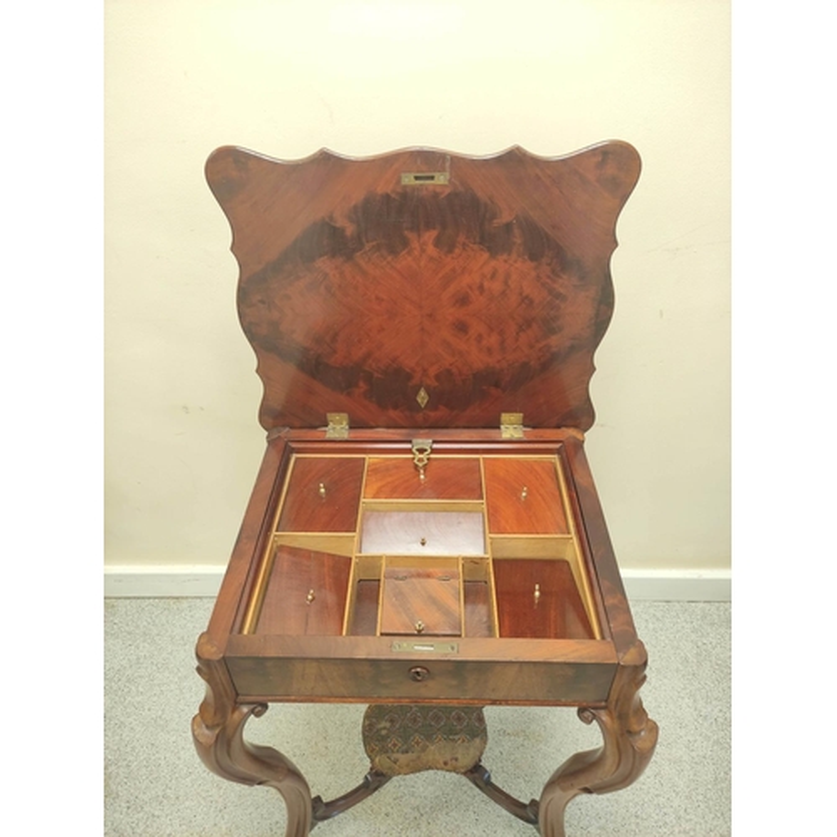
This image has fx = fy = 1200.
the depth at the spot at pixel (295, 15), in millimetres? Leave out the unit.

1633

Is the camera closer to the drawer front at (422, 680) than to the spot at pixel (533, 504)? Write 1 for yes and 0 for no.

1

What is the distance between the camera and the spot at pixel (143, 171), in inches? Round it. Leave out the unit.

70

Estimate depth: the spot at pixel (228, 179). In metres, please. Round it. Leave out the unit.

1.50

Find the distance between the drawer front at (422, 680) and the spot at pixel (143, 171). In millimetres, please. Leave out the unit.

881

